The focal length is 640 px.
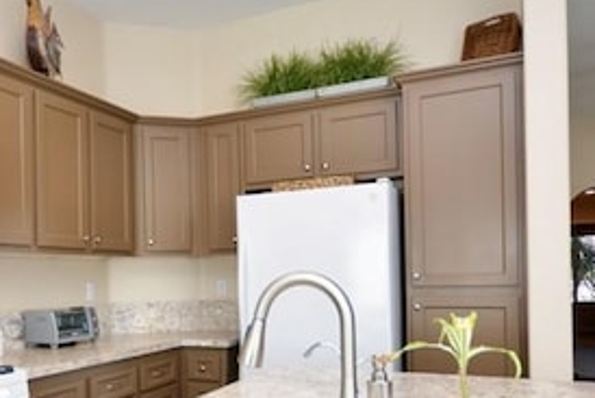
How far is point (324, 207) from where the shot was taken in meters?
3.22

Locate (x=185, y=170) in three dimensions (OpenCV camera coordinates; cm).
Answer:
(-72, -17, 400)

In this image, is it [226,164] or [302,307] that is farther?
[226,164]

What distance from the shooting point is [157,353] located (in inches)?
132

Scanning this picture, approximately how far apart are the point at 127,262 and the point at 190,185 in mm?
664

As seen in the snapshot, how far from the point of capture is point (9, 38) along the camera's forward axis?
338cm

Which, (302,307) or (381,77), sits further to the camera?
(381,77)

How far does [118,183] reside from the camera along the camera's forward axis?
3672mm

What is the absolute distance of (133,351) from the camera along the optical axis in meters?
3.11

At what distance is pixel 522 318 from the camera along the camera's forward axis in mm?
3110

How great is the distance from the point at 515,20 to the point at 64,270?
273 centimetres

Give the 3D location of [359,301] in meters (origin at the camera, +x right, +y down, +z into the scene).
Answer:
(0.27, 0.49, 3.09)

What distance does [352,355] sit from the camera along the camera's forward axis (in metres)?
1.04

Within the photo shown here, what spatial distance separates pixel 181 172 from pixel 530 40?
77.9 inches

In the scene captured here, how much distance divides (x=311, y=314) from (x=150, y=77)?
2.16 metres

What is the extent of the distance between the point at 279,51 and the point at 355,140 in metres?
1.02

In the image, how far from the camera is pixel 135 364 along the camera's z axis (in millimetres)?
3139

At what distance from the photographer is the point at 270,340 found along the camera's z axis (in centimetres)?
321

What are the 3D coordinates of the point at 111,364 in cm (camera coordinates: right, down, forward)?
(-91, 81, 293)

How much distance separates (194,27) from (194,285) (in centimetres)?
178
